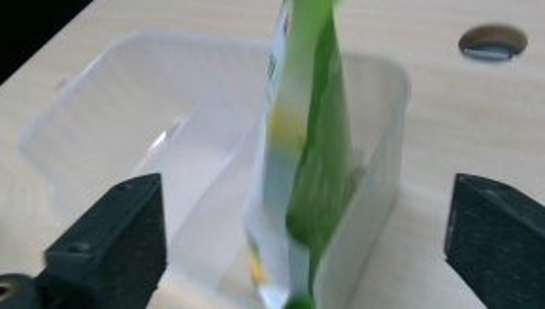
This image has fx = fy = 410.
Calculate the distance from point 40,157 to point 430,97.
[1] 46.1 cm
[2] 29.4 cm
[2]
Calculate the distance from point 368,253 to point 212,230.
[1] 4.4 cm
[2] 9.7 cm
[2]
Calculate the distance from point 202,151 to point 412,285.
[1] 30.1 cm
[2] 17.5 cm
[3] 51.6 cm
[2]
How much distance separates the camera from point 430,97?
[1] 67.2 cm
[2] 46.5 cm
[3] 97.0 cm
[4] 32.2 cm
[4]
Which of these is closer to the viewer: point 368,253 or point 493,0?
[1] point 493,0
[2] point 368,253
[2]
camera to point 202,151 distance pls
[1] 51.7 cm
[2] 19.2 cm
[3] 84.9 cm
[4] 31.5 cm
[4]
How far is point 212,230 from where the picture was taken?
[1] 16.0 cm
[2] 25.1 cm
[2]
